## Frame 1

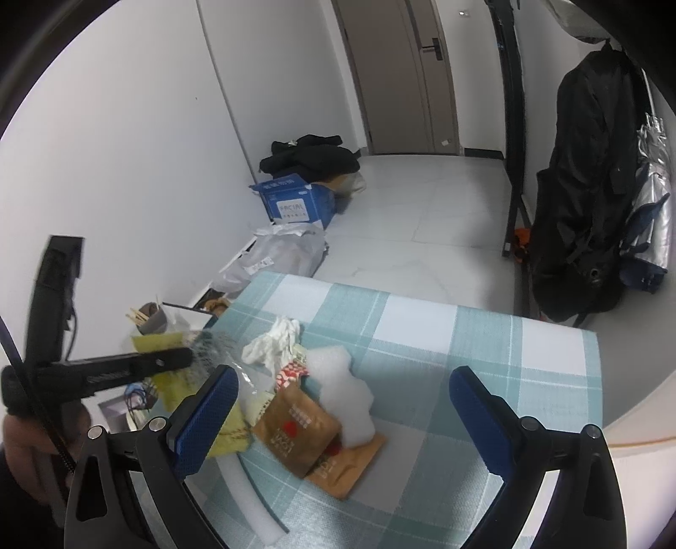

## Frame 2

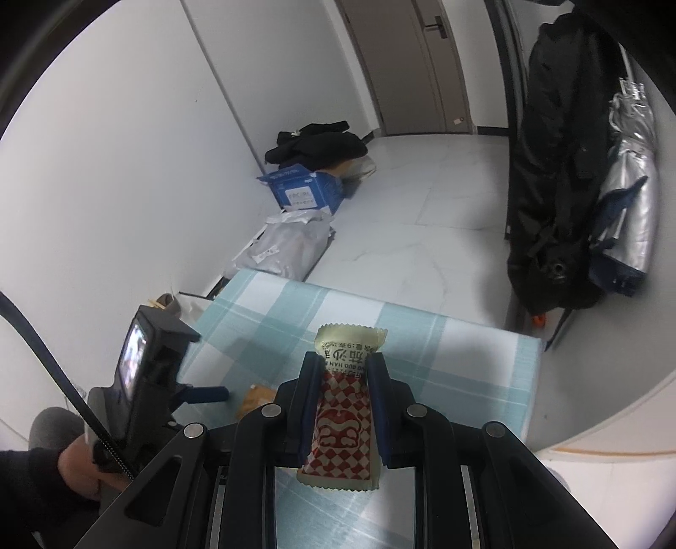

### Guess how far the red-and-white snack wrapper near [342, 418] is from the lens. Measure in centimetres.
10.1 centimetres

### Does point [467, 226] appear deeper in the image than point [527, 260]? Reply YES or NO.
YES

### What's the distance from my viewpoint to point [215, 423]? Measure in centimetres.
24.4 centimetres

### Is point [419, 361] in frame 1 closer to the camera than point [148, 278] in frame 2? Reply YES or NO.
YES

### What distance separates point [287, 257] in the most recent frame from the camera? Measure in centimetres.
95.7 centimetres

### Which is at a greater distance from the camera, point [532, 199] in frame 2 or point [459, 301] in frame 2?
point [459, 301] in frame 2

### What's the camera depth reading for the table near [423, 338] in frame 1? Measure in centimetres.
23.4 centimetres

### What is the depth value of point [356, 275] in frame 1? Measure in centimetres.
99.9 centimetres

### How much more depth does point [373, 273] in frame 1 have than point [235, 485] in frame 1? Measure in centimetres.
82.4 centimetres

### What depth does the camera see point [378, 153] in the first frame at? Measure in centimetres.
222.5 centimetres

